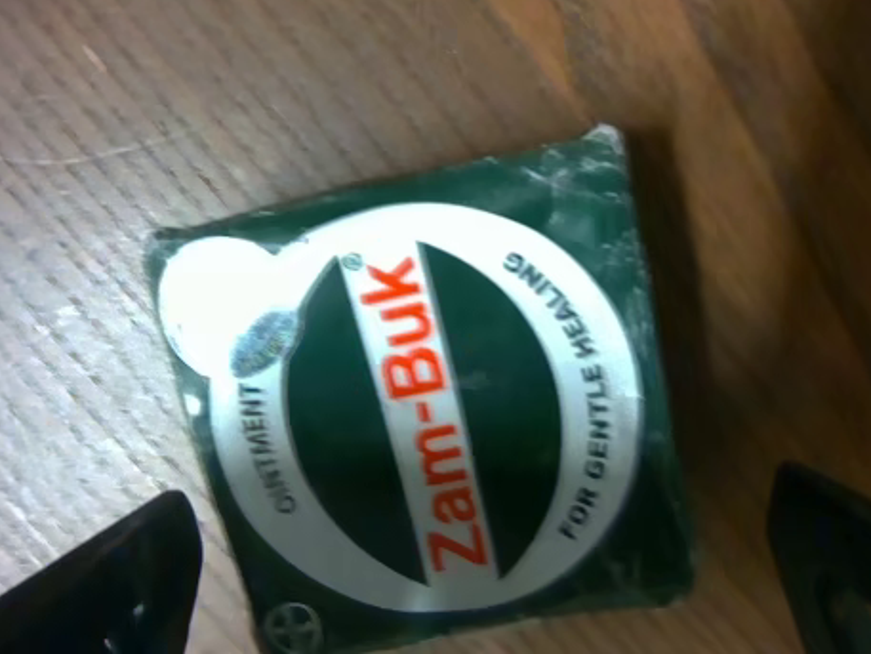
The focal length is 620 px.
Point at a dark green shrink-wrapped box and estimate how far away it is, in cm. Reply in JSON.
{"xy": [406, 319], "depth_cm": 7.8}
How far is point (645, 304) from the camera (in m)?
0.08
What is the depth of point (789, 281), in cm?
10.1
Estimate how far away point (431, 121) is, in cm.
9.7
